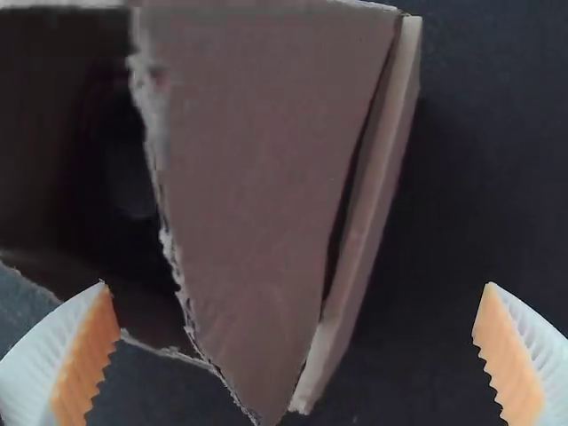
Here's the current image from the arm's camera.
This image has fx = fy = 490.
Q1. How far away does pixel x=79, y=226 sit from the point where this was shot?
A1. 23.6 cm

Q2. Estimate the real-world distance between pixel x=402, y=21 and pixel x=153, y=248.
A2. 15.6 cm

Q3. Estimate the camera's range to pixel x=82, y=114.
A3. 23.2 cm

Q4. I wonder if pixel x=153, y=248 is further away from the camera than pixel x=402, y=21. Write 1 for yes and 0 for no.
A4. 1

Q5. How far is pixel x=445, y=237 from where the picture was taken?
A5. 21.8 cm

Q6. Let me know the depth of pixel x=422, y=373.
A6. 21.9 cm

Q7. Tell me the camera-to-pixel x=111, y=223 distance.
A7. 23.1 cm

